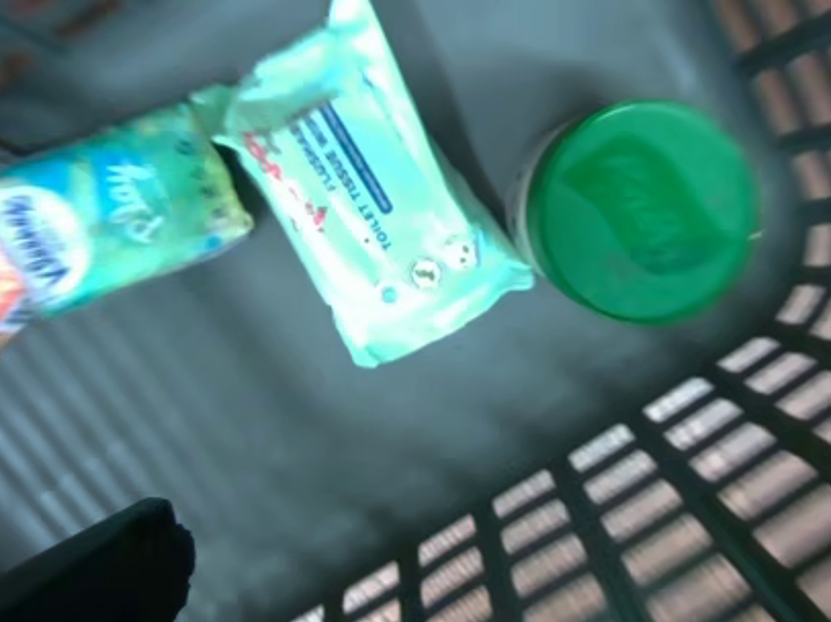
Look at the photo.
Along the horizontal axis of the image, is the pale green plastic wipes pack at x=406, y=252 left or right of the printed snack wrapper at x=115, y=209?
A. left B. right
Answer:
B
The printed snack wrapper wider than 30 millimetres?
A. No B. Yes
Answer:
B
